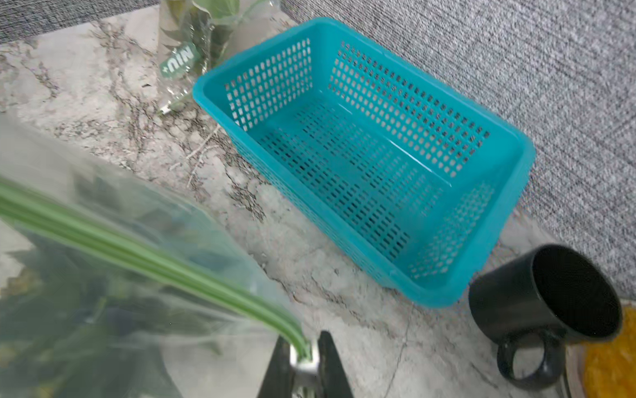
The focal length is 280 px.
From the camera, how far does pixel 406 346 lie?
1.026ft

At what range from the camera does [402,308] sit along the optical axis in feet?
1.09

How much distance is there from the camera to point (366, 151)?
447 millimetres

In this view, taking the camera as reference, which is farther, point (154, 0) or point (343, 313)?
point (154, 0)

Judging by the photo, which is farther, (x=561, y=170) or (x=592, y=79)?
(x=561, y=170)

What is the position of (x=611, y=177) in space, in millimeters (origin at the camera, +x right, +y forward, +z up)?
(371, 365, 26)

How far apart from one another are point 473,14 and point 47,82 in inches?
26.78

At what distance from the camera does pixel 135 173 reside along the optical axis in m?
0.37

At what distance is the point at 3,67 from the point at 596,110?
88.8 centimetres

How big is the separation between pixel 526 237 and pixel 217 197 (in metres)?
0.44

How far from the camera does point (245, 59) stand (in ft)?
1.18

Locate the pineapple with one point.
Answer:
(71, 337)

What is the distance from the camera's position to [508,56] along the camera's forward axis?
38.7 centimetres

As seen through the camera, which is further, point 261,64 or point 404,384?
point 261,64

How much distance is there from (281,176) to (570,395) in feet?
1.17

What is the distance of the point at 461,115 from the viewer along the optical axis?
0.38m

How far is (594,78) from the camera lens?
1.101 feet

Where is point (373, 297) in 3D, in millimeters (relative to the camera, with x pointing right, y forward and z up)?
(65, 334, -109)
